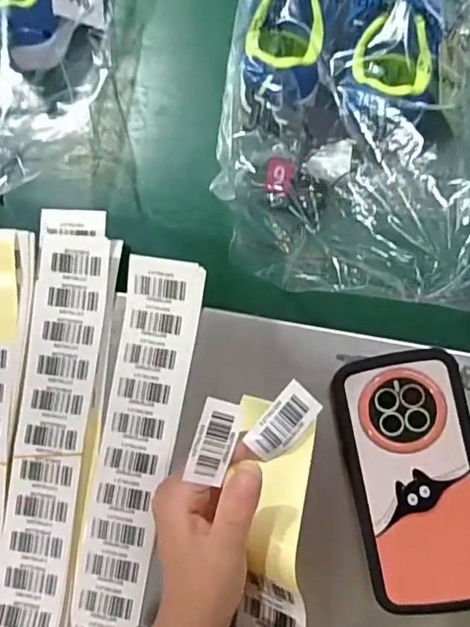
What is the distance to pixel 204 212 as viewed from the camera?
1.419 ft

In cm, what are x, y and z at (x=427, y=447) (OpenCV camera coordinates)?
(12.6, 8.8, 35.2)

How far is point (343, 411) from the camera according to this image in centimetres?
36.7

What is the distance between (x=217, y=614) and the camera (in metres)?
0.297

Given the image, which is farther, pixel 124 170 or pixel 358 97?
pixel 124 170

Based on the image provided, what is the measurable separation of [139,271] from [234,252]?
7.2cm

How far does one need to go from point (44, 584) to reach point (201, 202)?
306 millimetres

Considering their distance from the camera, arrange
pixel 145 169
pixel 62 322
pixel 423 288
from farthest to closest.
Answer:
pixel 145 169
pixel 62 322
pixel 423 288

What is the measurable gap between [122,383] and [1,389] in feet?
0.304

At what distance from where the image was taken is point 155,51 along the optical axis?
0.457 metres

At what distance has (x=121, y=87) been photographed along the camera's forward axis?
45.2cm

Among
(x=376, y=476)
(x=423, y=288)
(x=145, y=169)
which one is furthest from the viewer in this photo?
(x=145, y=169)

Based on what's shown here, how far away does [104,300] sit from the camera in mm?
397

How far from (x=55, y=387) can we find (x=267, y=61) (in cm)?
27.2

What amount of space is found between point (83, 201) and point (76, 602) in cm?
30.5

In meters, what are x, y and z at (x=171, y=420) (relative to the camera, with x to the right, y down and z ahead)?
(-0.046, 0.078, 0.386)

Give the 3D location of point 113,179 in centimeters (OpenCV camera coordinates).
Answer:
(-9.9, -10.9, 44.6)

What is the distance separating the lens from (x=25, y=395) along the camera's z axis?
39.2 cm

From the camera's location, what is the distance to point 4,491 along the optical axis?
38.3cm

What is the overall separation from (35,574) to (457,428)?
307 mm

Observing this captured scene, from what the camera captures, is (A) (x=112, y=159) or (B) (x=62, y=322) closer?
(B) (x=62, y=322)

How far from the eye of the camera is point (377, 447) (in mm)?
357

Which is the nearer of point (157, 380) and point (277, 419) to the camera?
point (277, 419)
